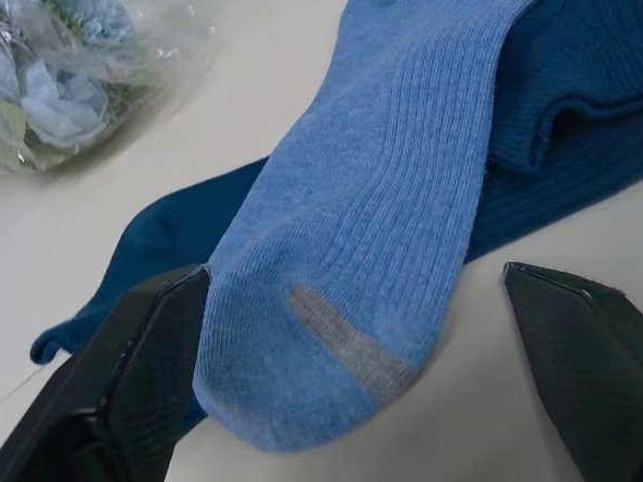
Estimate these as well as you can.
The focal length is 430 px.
The depth of point x=289, y=196 exceeds that of point x=321, y=225 by 1.0 in.
Out of point x=466, y=325 and point x=91, y=299, closest to the camera is point x=466, y=325.
Relative to the camera, point x=560, y=385 sits at a depth of 3.1 in.
Measured from the camera, point x=206, y=342 is 4.2 in away.
